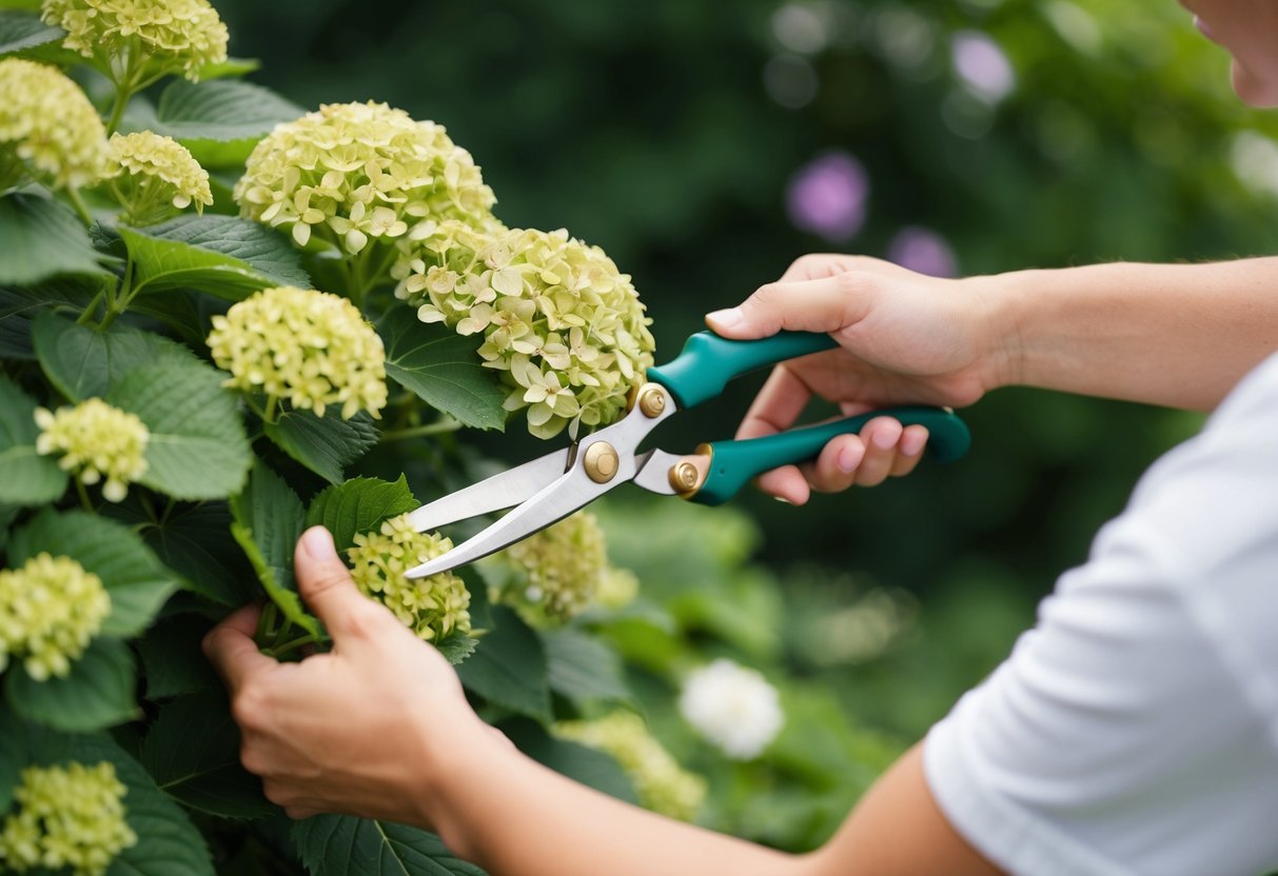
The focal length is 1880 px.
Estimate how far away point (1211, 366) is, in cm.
78.6
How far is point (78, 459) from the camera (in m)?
0.549
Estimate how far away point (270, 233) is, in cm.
64.0
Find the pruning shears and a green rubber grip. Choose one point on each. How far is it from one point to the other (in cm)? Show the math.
Pruning shears: at (660, 466), depth: about 69.8 cm
Green rubber grip: at (810, 443), depth: about 75.6 cm
Offset across the image: about 6.2 cm
Depth offset = 75.6 - 69.8 = 5.8 cm
Total distance = sqrt(offset across the image^2 + depth offset^2) = sqrt(6.2^2 + 5.8^2) = 8.5 cm
